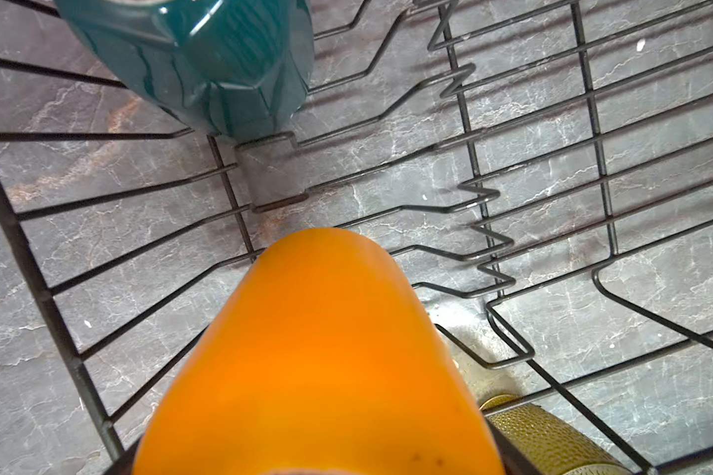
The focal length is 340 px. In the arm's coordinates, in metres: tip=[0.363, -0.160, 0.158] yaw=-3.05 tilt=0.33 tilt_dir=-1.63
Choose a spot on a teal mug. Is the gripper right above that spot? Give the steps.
Teal mug: at (204, 43)
Spot straight below the gripper: (306, 292)
Error right in the image ≈ -0.029 m
Error up in the image ≈ 0.101 m
Image right, in the arm's axes = (cos(yaw), sin(yaw)) = (cos(-3.05), sin(-3.05)) = (-0.996, -0.091)
Image up, in the arm's axes = (-sin(yaw), cos(yaw)) = (0.091, -0.996)
Move = error right × image right + error up × image up = -0.029 × (-0.996, -0.091) + 0.101 × (0.091, -0.996) = (0.038, -0.098) m
Goal = tip + move = (0.363, -0.160) + (0.038, -0.098) = (0.401, -0.258) m
Length of the move = √(0.038² + (-0.098)²) = 0.105 m
Lined up (within 0.02 m)? 0.105 ≥ 0.02, so no
